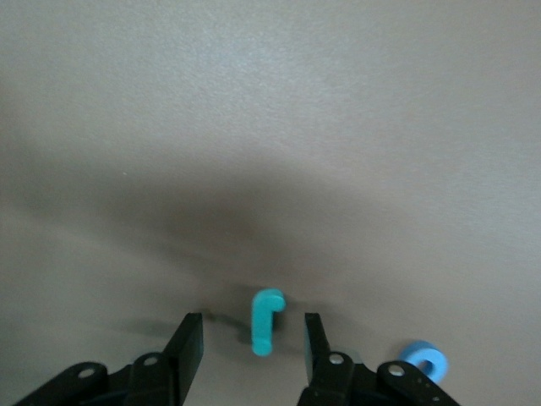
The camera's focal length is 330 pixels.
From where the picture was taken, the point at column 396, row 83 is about 14.8 centimeters away.
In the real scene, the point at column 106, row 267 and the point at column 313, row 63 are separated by 13.2 centimeters, point to point.
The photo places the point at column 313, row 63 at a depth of 14.2 centimeters.
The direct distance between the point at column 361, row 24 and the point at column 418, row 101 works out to 4.3 centimeters.
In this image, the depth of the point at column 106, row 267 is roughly 15.1 centimeters.
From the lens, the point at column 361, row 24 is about 14.1 centimeters away.
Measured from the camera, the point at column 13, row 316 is 15.1 centimeters away.
